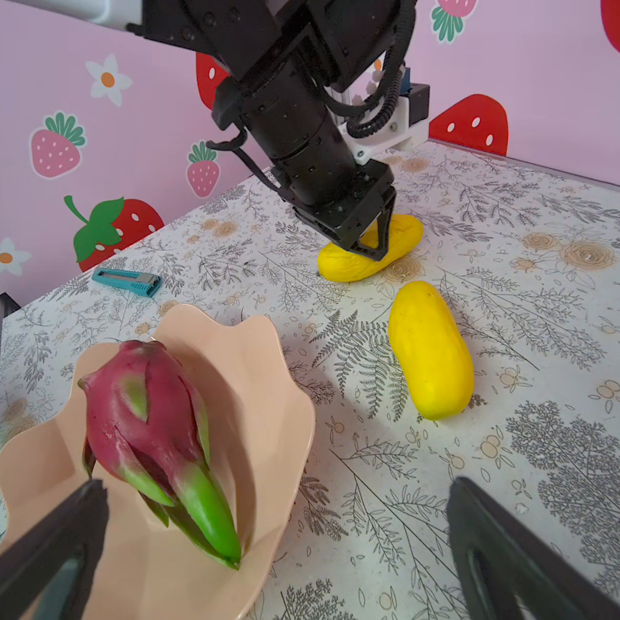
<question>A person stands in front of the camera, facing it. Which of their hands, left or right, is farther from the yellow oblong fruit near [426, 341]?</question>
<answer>right</answer>
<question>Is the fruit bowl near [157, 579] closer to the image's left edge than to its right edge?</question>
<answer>yes</answer>
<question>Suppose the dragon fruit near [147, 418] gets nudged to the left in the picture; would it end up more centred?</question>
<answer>no</answer>
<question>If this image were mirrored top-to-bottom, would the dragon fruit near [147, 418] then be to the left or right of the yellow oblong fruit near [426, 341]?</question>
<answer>left</answer>
